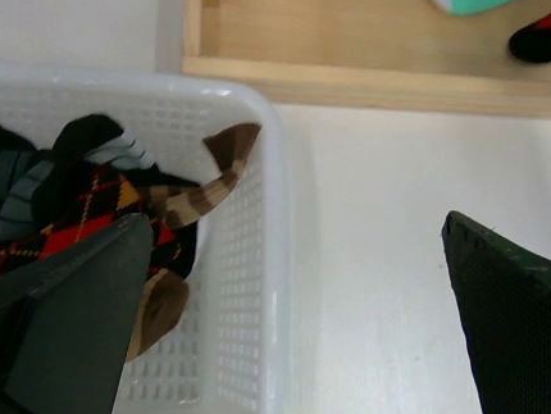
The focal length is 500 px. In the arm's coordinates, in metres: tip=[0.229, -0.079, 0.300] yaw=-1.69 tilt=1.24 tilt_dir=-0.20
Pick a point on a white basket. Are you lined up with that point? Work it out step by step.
White basket: at (258, 277)
Where the gripper would land if lowered straight down: (221, 299)
Offset right in the picture ≈ 0.018 m
Offset up in the picture ≈ 0.009 m
Picture right, in the arm's axes = (cos(yaw), sin(yaw)) = (cos(-1.69), sin(-1.69)) = (-0.119, -0.993)
Picture up, in the arm's axes = (-sin(yaw), cos(yaw)) = (0.993, -0.119)
Move = offset right · picture right + offset up · picture up = 0.018 · (-0.119, -0.993) + 0.009 · (0.993, -0.119) = (0.007, -0.019) m
Goal = tip + move = (0.229, -0.079) + (0.007, -0.019) = (0.236, -0.098) m
Distance to move = √(0.007² + (-0.019)²) = 0.02025 m
Lined up (within 0.02 m)? 0.02025 ≥ 0.02, so no
